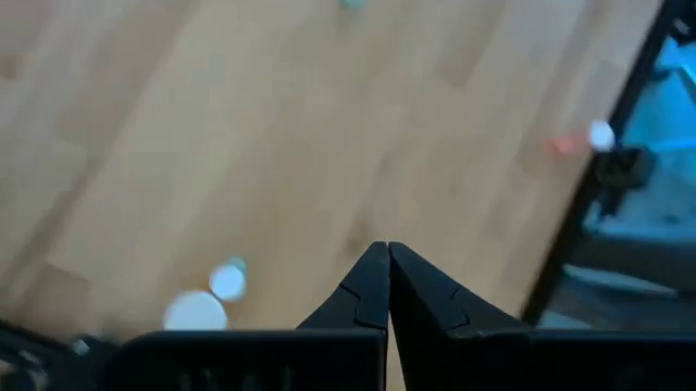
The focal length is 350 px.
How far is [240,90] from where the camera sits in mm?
347

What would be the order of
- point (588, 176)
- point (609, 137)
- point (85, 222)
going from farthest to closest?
point (588, 176) > point (609, 137) > point (85, 222)

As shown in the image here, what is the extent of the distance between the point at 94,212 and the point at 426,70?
363 mm

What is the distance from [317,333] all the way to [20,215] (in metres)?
0.398

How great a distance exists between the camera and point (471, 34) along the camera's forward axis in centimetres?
40.1

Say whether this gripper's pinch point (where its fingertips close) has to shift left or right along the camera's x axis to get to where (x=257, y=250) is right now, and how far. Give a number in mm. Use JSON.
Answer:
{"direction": "left", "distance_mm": 104}

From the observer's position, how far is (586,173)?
438 millimetres

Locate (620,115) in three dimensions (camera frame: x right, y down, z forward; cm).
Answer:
(34.4, -10.8, 44.4)

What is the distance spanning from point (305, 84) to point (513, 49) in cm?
25.2

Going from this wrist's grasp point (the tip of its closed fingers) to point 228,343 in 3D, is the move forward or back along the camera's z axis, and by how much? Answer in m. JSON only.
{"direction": "back", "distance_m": 0.075}

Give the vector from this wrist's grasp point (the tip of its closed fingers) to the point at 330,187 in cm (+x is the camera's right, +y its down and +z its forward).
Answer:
(-3.2, -3.2, 26.0)

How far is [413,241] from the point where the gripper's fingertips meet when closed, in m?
0.289

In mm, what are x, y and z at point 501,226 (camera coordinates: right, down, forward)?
(179, 31, 415)

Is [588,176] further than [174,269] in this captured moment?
Yes

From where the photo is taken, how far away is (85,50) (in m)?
0.317

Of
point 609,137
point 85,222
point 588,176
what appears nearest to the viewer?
point 85,222

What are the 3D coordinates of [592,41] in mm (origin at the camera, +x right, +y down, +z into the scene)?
(303, -199, 437)

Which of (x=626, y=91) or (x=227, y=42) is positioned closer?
(x=227, y=42)

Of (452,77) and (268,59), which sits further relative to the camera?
(452,77)

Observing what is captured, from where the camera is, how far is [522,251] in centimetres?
42.2

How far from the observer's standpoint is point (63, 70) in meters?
0.313

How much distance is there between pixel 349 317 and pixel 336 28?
36.5 centimetres

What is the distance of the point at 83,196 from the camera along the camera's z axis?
1.049ft

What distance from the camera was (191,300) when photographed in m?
0.281

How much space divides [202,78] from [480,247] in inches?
13.70

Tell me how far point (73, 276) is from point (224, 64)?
243 mm

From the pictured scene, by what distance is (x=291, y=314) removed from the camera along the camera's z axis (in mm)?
363
